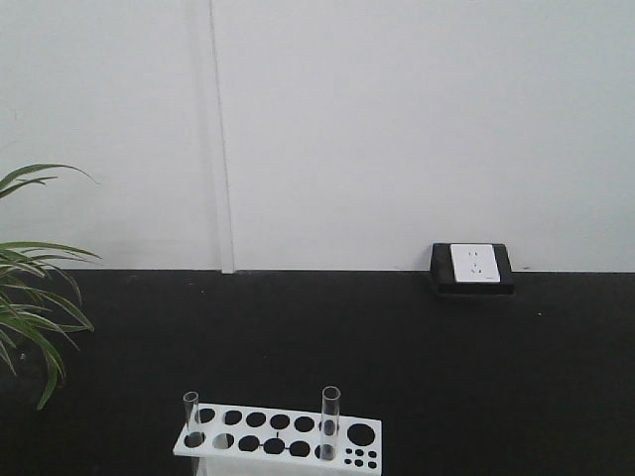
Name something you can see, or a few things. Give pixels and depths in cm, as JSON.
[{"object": "green leafy plant", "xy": [27, 290], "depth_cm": 79.9}]
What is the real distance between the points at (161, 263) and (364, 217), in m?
0.448
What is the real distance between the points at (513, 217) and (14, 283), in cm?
92.5
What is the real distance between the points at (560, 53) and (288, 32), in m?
0.483
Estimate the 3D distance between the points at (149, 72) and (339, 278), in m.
0.544
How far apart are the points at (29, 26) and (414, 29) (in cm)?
67.4
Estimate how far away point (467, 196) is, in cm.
97.6
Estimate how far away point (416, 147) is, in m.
0.936
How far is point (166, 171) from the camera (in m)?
0.968
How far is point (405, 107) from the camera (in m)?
0.908
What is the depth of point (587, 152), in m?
0.936
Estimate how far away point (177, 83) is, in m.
0.899
